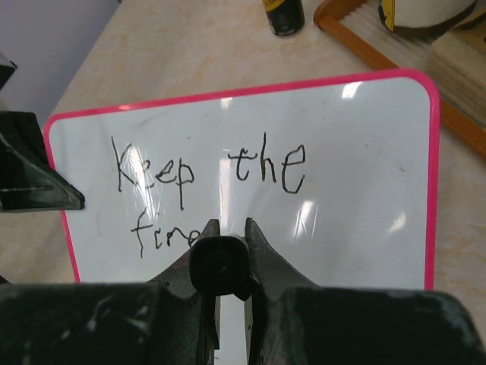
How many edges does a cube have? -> Twelve edges
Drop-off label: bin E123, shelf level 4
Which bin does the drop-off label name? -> The drop-off label names bin E123.
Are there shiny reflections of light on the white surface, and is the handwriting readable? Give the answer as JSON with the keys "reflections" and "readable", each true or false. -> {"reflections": true, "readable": true}
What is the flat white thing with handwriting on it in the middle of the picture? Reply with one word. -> Whiteboard
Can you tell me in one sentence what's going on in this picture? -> A pink-edged whiteboard with black handwriting on it lies on a tan surface, with dark gripper parts in the foreground and a few other items near the top.
